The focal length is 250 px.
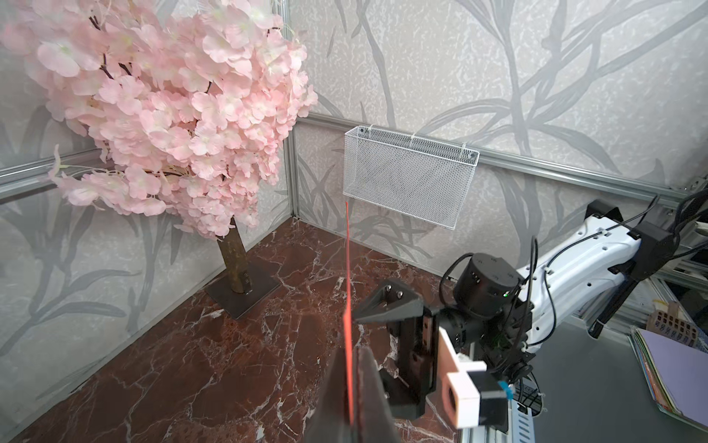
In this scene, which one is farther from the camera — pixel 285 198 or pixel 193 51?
pixel 285 198

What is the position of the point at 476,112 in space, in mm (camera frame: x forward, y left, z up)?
(623, -312, 252)

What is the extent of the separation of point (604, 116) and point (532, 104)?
0.134m

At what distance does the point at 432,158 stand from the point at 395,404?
522 millimetres

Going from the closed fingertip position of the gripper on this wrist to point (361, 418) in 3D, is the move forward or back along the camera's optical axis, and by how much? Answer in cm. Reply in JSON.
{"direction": "back", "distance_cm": 3.1}

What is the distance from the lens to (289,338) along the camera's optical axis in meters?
0.604

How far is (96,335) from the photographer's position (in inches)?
21.09

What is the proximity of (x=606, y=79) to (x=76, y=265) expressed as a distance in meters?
1.092

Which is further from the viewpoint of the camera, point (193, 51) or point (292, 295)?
point (292, 295)

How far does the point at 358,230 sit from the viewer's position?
3.175 ft

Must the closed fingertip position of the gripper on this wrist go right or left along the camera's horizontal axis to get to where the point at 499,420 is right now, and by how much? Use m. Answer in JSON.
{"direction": "right", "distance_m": 0.127}

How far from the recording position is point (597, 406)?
52.8 cm

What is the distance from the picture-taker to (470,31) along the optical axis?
558 millimetres

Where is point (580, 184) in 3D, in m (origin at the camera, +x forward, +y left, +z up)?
(0.573, -0.528, 0.078)

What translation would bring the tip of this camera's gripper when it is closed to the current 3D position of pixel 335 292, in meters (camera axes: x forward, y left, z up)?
(0.628, 0.050, -0.148)

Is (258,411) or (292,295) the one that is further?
(292,295)

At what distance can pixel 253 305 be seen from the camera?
26.29 inches

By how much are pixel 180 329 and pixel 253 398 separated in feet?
0.846

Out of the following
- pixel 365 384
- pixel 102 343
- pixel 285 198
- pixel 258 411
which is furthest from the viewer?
pixel 285 198

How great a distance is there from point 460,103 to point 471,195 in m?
0.237

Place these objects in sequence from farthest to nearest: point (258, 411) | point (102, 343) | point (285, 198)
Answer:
point (285, 198) > point (102, 343) > point (258, 411)

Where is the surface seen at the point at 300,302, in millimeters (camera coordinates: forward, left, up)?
(687, 144, -215)

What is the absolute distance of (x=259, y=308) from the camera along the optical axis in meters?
0.664

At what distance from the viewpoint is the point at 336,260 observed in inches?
32.66

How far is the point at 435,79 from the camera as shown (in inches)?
24.81

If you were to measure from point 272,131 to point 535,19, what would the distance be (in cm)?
57.0

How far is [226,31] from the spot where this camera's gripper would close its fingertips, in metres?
0.329
